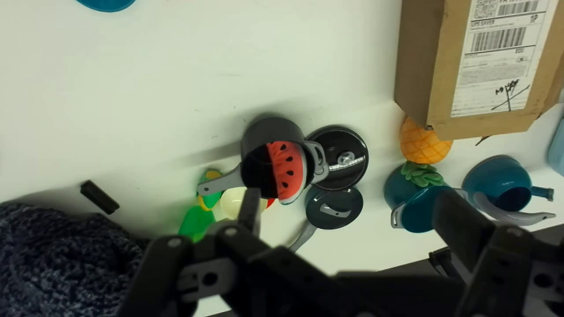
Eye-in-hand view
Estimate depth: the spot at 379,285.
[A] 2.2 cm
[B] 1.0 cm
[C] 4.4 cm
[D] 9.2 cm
[D]
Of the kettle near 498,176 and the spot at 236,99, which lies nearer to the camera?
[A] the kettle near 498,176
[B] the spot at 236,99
[B]
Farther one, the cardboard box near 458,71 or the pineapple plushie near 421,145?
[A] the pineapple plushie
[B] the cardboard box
[A]
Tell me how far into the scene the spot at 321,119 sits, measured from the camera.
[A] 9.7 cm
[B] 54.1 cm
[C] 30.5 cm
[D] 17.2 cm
[B]
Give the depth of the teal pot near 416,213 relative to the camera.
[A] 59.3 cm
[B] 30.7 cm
[A]
